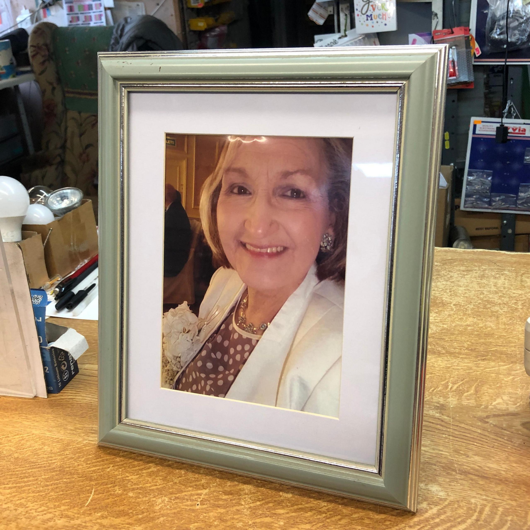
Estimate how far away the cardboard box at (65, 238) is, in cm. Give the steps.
Opposite edges: (22, 230), (91, 201)
True size ~ 13.8 cm
Apparent size = sqrt((91 - 22)**2 + (230 - 201)**2) = 75 px
Focal length ~ 500 px
Distance from the camera = focal length * true size / apparent size = 500 * 13.8 / 75 = 92.0 cm
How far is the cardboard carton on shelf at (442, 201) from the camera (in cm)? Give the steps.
Opposite edges: (447, 165), (440, 247)
True size ~ 29.7 cm
Apparent size = sqrt((447 - 440)**2 + (247 - 165)**2) = 82 px
Distance from the camera = focal length * true size / apparent size = 500 * 29.7 / 82 = 181.1 cm
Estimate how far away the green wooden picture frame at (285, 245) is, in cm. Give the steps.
Opposite edges: (276, 49), (279, 482)
True size ~ 35.5 cm
Apparent size = sqrt((279 - 276)**2 + (482 - 49)**2) = 433 px
Distance from the camera = focal length * true size / apparent size = 500 * 35.5 / 433 = 41.0 cm
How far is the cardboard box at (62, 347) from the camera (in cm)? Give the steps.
Opposite edges: (40, 288), (58, 392)
True size ~ 12.1 cm
Apparent size = sqrt((58 - 40)**2 + (392 - 288)**2) = 106 px
Distance from the camera = focal length * true size / apparent size = 500 * 12.1 / 106 = 57.1 cm
